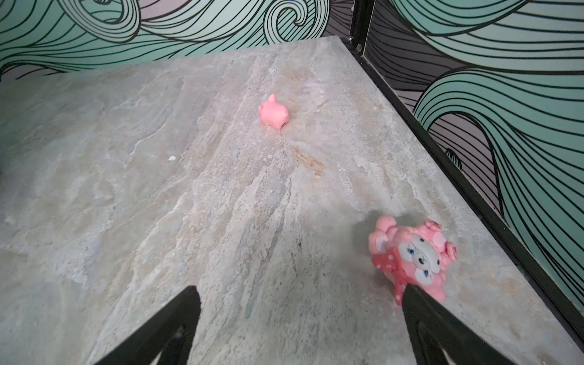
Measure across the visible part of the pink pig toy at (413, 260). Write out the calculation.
Physical size ≈ 6.8 cm
Opposite edges: (371, 260), (455, 260)
Apparent size = 455 − 371 = 84 px
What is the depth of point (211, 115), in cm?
30.1
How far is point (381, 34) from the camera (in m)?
0.411
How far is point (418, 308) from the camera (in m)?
0.082
